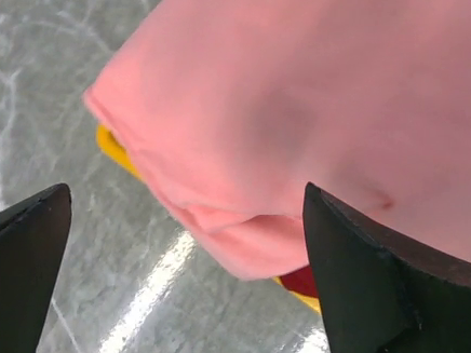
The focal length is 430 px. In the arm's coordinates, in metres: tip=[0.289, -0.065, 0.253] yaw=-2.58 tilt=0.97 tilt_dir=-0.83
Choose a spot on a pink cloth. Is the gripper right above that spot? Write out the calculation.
Pink cloth: pixel (348, 50)
Going straight down, the gripper lands at: (236, 188)
Error right in the image: about 0.063 m
Error up in the image: about 0.074 m
Image right, in the arm's axes = (cos(yaw), sin(yaw)) = (cos(-2.58), sin(-2.58)) = (-0.846, -0.533)
Image up, in the arm's axes = (-sin(yaw), cos(yaw)) = (0.533, -0.846)
Move = error right * image right + error up * image up = 0.063 * (-0.846, -0.533) + 0.074 * (0.533, -0.846) = (-0.014, -0.096) m
Goal = tip + move = (0.289, -0.065) + (-0.014, -0.096) = (0.275, -0.161) m
Distance to move = sqrt((-0.014)^2 + (-0.096)^2) = 0.097 m
Lined up (within 0.02 m)? 0.097 >= 0.02, so no
